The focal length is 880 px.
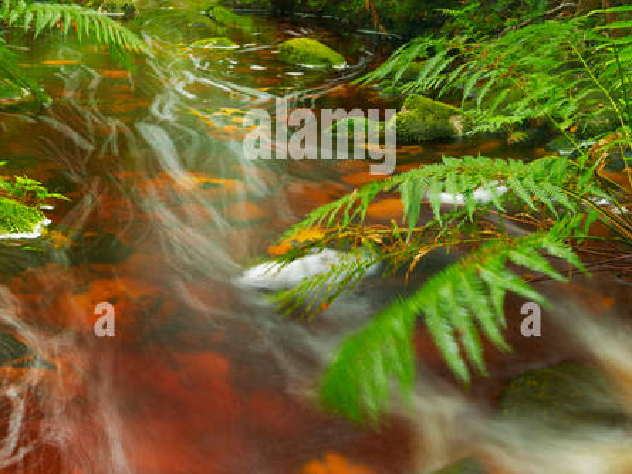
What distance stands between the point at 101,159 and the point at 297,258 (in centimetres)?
159

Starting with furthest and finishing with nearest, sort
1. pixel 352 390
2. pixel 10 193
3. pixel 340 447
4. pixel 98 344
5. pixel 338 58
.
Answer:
pixel 338 58
pixel 10 193
pixel 98 344
pixel 340 447
pixel 352 390

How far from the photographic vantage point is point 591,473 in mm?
2009

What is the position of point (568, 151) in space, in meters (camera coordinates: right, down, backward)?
(1.07, -0.37, -3.72)

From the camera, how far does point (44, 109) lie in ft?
15.9

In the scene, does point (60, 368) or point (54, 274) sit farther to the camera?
point (54, 274)

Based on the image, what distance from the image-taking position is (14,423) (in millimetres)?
2094

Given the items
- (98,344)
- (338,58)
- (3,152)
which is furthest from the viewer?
(338,58)

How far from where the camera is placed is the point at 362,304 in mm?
2754

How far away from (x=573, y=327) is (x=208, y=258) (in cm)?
126

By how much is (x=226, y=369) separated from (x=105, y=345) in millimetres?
356

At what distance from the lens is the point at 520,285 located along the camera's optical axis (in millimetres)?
1760

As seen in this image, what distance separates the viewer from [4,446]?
2.01m

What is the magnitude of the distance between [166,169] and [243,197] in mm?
564

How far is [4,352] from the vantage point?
93.6 inches

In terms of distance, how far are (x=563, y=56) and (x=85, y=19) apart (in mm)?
1699

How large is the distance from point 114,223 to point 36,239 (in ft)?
1.08

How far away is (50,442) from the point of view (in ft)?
6.73

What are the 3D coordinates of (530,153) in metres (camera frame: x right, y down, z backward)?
(1.00, -0.39, -4.09)

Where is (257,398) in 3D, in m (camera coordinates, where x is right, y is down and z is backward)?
(-0.15, 0.41, -2.27)

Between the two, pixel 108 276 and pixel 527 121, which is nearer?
pixel 108 276

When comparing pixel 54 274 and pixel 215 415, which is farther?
pixel 54 274

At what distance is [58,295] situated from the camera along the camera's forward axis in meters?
2.72
